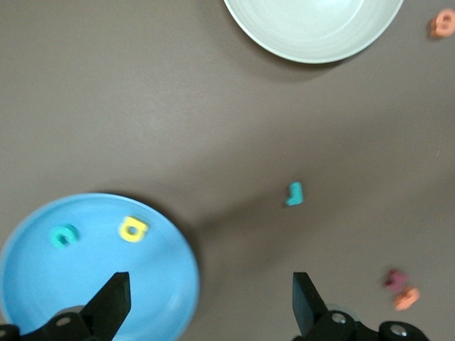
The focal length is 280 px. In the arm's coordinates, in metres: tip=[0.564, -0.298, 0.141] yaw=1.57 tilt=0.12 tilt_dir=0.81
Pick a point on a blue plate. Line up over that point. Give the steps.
Blue plate: pixel (46, 278)
Going straight down, the gripper lands at: (208, 207)
Offset right in the picture ≈ -0.177 m
Offset up in the picture ≈ -0.069 m
Picture right, in the arm's axes = (cos(yaw), sin(yaw)) = (cos(1.57), sin(1.57)) = (0.001, 1.000)
Picture up, in the arm's axes = (-sin(yaw), cos(yaw)) = (-1.000, 0.001)
Move = offset right × picture right + offset up × picture up = -0.177 × (0.001, 1.000) + (-0.069) × (-1.000, 0.001) = (0.069, -0.177) m
New position = tip + move = (0.564, -0.298) + (0.069, -0.177) = (0.633, -0.475) m
Distance to move = √(0.069² + (-0.177)²) = 0.190 m
Lined up before moving (within 0.02 m)? 0.190 ≥ 0.02, so no
